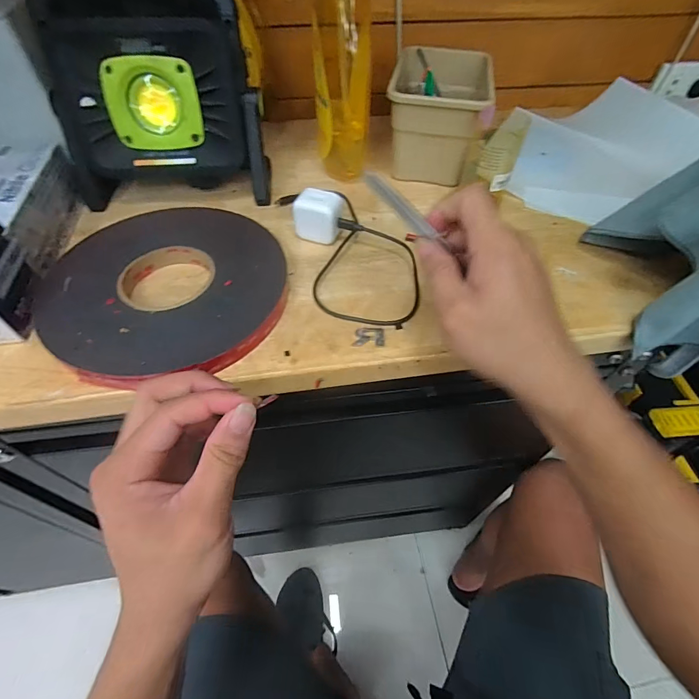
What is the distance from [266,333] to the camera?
0.324 m

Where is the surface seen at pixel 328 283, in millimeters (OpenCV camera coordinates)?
(-20, -64, 368)

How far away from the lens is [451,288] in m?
0.241

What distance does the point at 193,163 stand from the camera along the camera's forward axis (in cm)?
40.4

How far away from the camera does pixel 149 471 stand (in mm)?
203

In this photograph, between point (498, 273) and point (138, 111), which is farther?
point (138, 111)

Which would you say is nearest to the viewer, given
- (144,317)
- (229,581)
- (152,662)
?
(152,662)

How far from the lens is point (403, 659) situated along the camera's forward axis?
0.845 meters

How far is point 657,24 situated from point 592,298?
22.81 inches

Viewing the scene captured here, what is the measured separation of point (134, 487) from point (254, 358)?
0.138 meters

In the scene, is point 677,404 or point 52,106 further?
point 677,404

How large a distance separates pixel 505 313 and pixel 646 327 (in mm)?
193

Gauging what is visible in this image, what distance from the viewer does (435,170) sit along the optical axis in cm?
46.0

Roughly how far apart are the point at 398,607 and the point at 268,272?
90.8 cm

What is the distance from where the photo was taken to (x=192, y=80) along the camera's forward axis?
0.367 meters

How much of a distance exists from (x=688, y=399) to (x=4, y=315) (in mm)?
1283

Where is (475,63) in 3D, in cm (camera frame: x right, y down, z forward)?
(15.6, -35.3, 47.2)

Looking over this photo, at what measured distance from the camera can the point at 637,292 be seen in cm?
36.6

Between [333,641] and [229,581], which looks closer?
[229,581]

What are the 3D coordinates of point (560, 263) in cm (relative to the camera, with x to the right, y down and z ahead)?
(21.8, -8.9, 39.6)

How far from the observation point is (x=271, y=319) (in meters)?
0.326

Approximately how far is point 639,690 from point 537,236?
20.11 inches

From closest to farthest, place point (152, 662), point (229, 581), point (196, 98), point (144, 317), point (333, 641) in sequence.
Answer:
point (152, 662)
point (144, 317)
point (196, 98)
point (229, 581)
point (333, 641)
